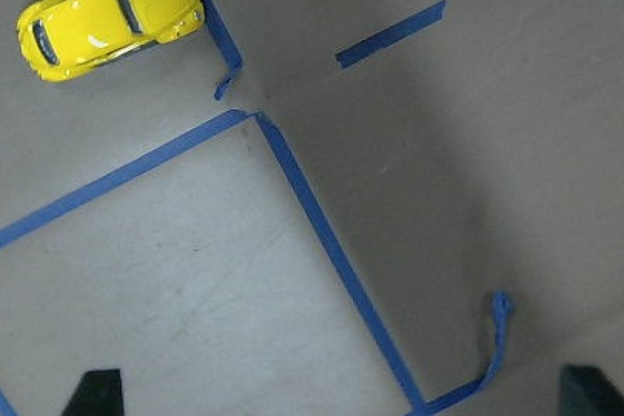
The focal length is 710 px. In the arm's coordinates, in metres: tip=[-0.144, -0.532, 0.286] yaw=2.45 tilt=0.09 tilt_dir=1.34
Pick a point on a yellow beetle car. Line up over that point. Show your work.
Yellow beetle car: pixel (85, 28)
Spot straight below the gripper: (290, 126)
Error right in the picture ≈ -0.113 m
Error up in the picture ≈ 0.065 m
Picture right, in the arm's axes = (cos(yaw), sin(yaw)) = (cos(2.45), sin(2.45)) = (-0.770, 0.638)
Picture up, in the arm's axes = (-sin(yaw), cos(yaw)) = (-0.638, -0.770)
Move = error right · picture right + error up · picture up = -0.113 · (-0.770, 0.638) + 0.065 · (-0.638, -0.770) = (0.046, -0.122) m
New position = tip + move = (-0.144, -0.532) + (0.046, -0.122) = (-0.098, -0.654) m
Length of the move = √(0.046² + (-0.122)²) = 0.130 m
Lined up before the move (within 0.02 m)? 0.130 ≥ 0.02, so no
